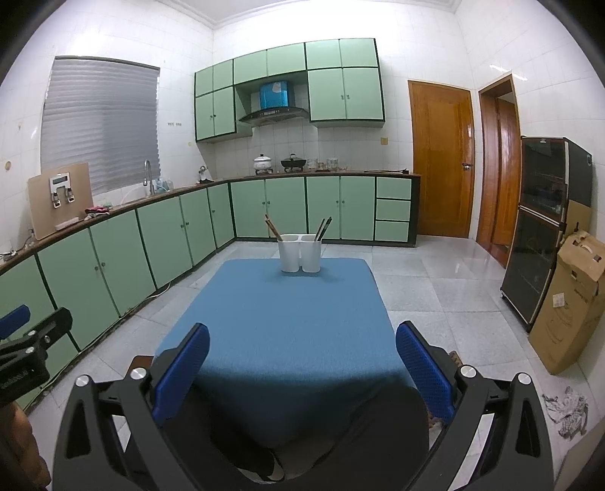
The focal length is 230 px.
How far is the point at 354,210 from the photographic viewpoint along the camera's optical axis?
239.2 centimetres

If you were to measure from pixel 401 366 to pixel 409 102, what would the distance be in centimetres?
299.8

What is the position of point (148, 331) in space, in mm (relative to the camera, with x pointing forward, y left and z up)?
(1247, 1028, -497)

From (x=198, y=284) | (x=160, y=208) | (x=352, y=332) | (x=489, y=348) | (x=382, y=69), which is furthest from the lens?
(x=382, y=69)

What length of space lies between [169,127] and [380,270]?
2.817m

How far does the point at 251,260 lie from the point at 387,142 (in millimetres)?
2431

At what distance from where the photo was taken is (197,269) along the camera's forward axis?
2160 millimetres

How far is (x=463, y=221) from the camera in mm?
2580

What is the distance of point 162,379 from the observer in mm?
65

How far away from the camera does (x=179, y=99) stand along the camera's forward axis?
2131 mm

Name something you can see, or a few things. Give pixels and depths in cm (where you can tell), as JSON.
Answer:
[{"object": "white two-compartment utensil holder", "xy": [300, 252], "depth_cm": 82.5}, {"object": "blue cloth", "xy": [287, 314], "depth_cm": 62.1}, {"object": "dark glass cabinet", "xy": [545, 227]}, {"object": "cardboard box", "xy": [571, 302]}]

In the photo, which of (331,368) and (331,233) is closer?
(331,368)

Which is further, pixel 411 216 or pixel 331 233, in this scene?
pixel 331 233

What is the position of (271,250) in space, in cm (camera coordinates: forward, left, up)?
(251.1, 33.7, 7.0)

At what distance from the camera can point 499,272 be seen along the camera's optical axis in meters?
1.690

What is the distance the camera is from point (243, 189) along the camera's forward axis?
2613 millimetres

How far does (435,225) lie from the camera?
2720 mm

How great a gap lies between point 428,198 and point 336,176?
4.311 feet
